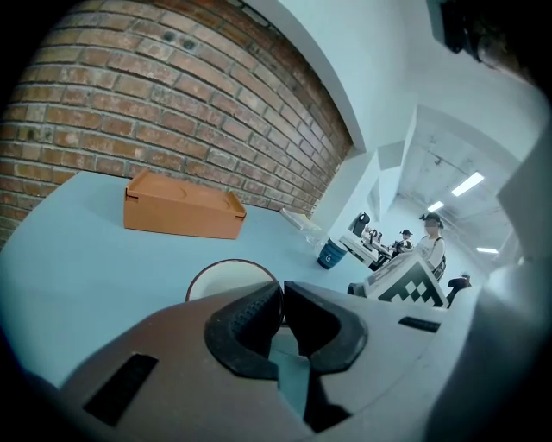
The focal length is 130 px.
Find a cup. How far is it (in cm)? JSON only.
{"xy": [334, 250], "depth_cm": 38.8}
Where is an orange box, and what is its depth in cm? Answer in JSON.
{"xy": [159, 203], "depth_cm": 17.3}
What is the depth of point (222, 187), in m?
0.481
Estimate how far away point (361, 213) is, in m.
2.047
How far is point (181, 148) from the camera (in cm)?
31.9
